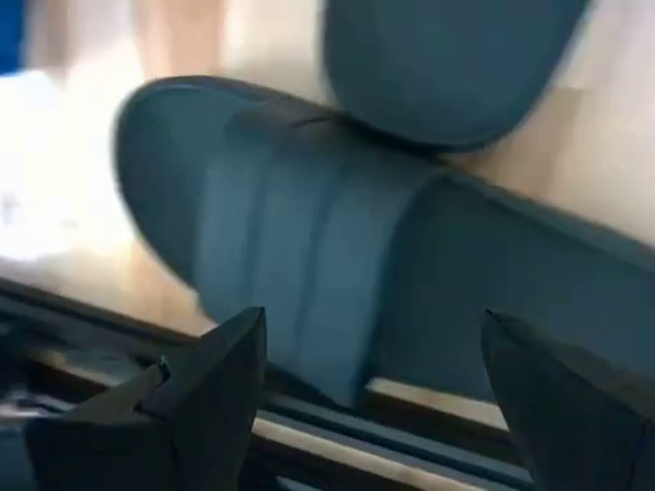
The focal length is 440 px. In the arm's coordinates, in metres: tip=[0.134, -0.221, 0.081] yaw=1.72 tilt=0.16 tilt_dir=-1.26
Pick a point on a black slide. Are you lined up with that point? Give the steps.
Black slide: pixel (318, 225)
Spot straight below the gripper: (385, 263)
Gap right in the image ≈ -0.022 m
Gap up in the image ≈ 0.010 m
Image right, in the arm's axes = (cos(yaw), sin(yaw)) = (cos(1.72), sin(1.72)) = (-0.149, 0.989)
Image up, in the arm's axes = (-sin(yaw), cos(yaw)) = (-0.989, -0.149)
Move = gap right · image right + gap up · image up = -0.022 · (-0.149, 0.989) + 0.010 · (-0.989, -0.149) = (-0.007, -0.023) m
Target = tip + move = (0.134, -0.221) + (-0.007, -0.023) = (0.127, -0.244) m
Distance to move = √((-0.007)² + (-0.023)²) = 0.024 m
Lined up (within 0.02 m)? 0.024 ≥ 0.02, so no
